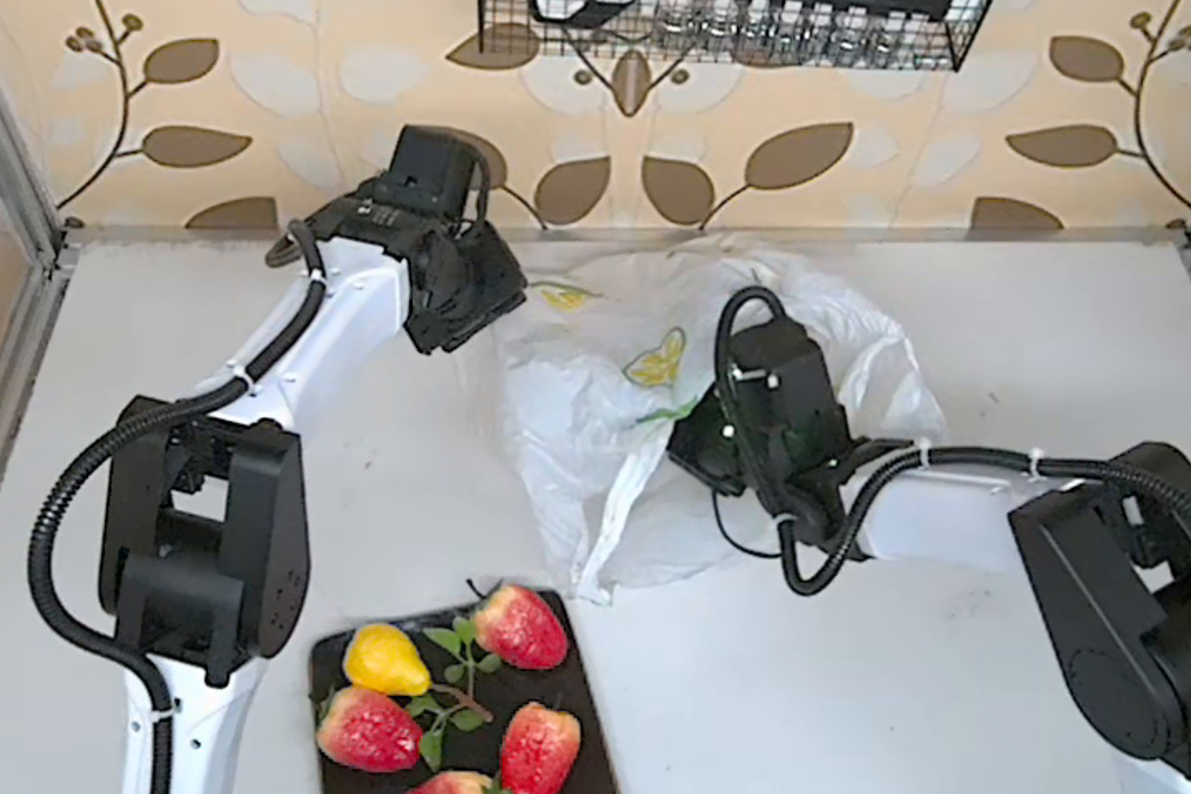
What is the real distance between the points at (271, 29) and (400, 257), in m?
0.43
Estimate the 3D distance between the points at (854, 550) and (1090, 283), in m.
0.60
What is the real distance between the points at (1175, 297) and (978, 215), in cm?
20.0
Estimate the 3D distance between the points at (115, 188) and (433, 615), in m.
0.58
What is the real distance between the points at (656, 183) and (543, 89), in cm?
16.2
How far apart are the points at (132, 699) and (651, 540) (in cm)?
41.8
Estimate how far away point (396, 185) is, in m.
0.84
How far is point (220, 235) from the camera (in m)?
1.25
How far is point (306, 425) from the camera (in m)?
0.66
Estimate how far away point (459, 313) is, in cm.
91.9
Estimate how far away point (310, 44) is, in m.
1.10
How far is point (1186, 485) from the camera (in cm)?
59.0
